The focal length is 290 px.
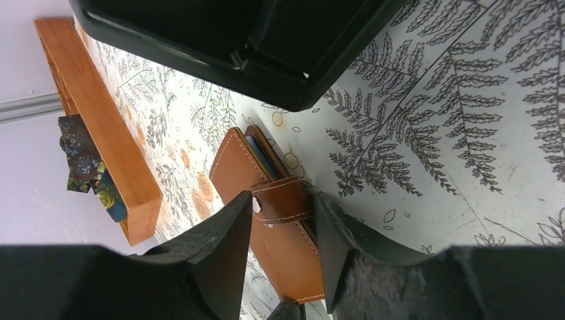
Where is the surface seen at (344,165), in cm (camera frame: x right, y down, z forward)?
(2.7, 0.1, 13.1)

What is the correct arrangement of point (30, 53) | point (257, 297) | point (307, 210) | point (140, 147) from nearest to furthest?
point (307, 210), point (257, 297), point (140, 147), point (30, 53)

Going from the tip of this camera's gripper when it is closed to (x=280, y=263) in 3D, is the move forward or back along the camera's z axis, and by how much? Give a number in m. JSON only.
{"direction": "forward", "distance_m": 0.023}

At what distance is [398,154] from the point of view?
10.9cm

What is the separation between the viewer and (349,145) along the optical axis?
12.5 cm

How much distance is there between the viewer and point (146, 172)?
41.5 cm

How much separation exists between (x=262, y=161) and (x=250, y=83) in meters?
0.08

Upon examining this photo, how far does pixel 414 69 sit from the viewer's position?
0.09m

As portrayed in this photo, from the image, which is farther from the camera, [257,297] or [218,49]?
[257,297]

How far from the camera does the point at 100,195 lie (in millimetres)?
385

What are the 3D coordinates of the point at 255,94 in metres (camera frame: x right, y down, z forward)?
(-0.009, -0.021, 0.089)

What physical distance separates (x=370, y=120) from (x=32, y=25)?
58.8cm

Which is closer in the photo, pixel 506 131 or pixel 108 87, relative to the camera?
pixel 506 131

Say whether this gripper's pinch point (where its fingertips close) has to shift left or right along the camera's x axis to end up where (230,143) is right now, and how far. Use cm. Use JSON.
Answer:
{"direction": "left", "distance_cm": 3.2}

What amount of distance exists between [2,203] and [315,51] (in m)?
0.72

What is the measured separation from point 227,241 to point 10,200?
68.8cm

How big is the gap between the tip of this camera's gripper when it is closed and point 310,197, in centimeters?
1.6

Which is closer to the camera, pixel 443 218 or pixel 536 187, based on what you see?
pixel 536 187

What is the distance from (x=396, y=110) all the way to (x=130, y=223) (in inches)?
18.12

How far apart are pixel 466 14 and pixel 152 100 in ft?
0.96

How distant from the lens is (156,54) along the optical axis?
0.255 feet

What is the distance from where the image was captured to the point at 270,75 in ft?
0.27

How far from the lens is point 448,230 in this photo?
10.4 centimetres

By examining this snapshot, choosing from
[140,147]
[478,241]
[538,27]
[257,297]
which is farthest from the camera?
[140,147]

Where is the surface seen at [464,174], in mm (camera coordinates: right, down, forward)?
(58, 4, 93)

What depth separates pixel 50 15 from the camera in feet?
1.47

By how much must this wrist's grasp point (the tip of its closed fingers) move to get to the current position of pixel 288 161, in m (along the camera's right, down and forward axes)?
(0.003, -0.020, 0.012)
